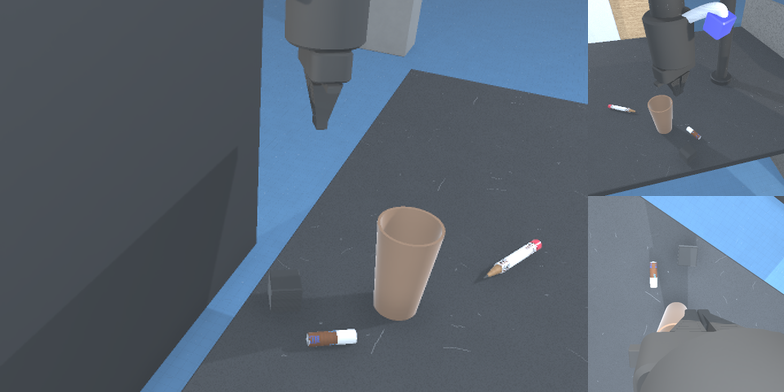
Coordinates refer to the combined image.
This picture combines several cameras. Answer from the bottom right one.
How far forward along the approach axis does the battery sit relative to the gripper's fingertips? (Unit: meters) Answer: 0.208 meters.
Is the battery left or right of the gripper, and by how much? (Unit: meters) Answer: 0.050 meters to the left.
